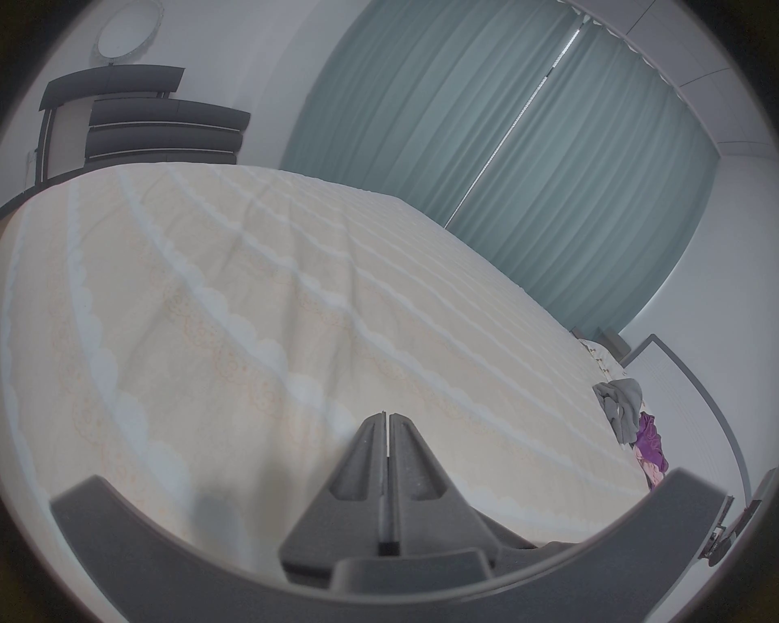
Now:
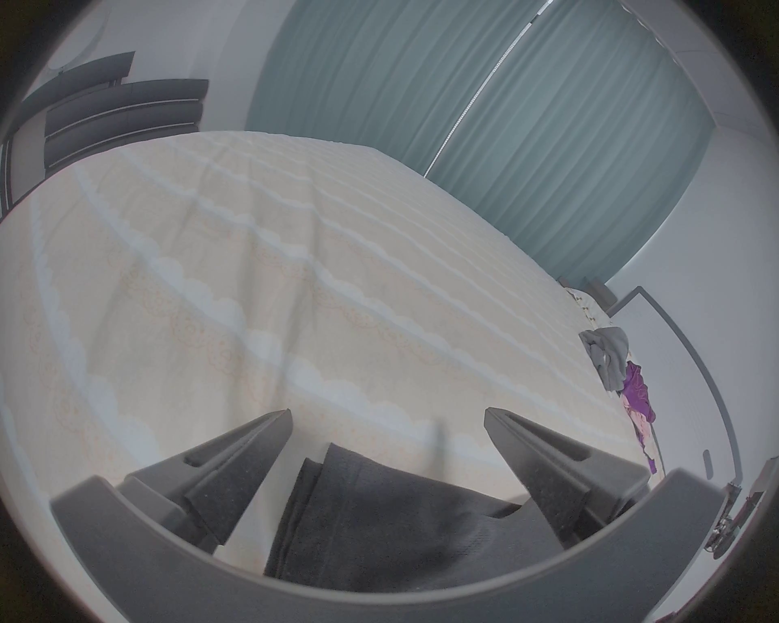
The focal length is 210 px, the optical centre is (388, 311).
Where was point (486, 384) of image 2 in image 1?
[504, 439]
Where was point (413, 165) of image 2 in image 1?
[434, 216]
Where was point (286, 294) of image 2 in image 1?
[326, 341]
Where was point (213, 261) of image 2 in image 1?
[257, 300]
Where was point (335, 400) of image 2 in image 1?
hidden
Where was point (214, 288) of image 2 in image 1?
[258, 328]
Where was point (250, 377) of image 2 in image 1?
[291, 420]
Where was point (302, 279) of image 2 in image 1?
[340, 328]
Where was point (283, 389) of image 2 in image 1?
[324, 433]
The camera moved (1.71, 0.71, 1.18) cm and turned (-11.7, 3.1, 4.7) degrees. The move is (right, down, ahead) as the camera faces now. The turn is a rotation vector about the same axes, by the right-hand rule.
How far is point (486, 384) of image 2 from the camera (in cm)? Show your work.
Match in image 1: (504, 439)
Lens distortion: too large to triangulate
Depth by eye: about 17.5 cm
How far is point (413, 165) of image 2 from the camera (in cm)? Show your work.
Match in image 1: (434, 216)
Lens distortion: too large to triangulate
Depth by eye: about 119.3 cm
